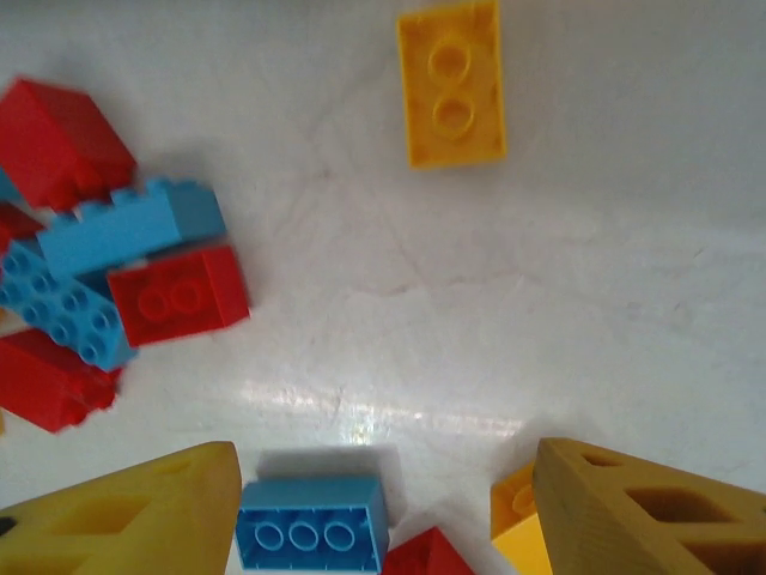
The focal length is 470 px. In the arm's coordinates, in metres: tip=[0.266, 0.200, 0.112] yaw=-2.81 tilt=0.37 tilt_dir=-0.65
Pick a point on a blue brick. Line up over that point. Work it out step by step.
Blue brick: pixel (311, 526)
Spot straight below the gripper: (435, 338)
Offset right in the picture ≈ -0.049 m
Offset up in the picture ≈ -0.077 m
Picture right, in the arm's axes = (cos(yaw), sin(yaw)) = (cos(-2.81), sin(-2.81)) = (-0.946, -0.326)
Picture up, in the arm's axes = (-sin(yaw), cos(yaw)) = (0.326, -0.946)
Move = offset right × picture right + offset up × picture up = -0.049 × (-0.946, -0.326) + (-0.077) × (0.326, -0.946) = (0.021, 0.089) m
Target = tip + move = (0.266, 0.200) + (0.021, 0.089) = (0.287, 0.289) m
Distance to move = √(0.021² + 0.089²) = 0.091 m
Lined up before moving (within 0.02 m)? 0.091 ≥ 0.02, so no
